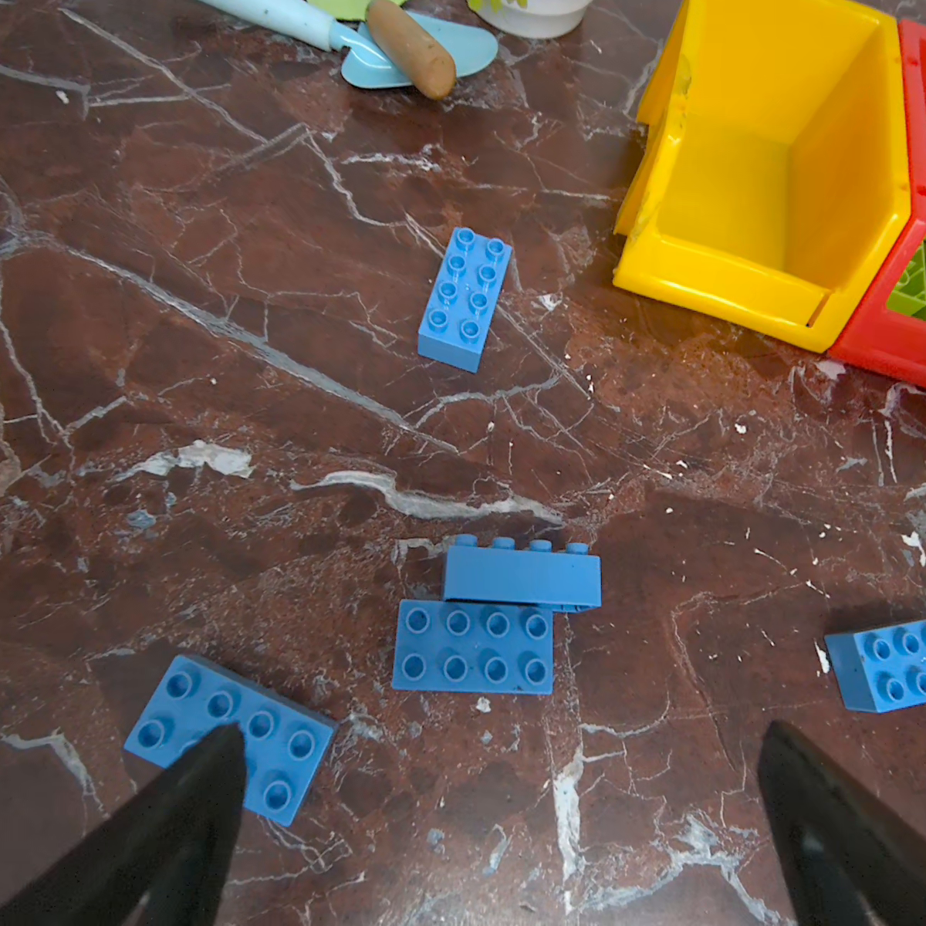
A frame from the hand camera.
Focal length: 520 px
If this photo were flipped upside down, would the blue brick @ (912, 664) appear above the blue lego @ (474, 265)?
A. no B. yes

B

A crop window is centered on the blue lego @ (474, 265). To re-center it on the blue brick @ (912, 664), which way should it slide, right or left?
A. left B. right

B

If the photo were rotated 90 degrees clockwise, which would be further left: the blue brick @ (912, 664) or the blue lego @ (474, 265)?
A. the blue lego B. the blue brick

B

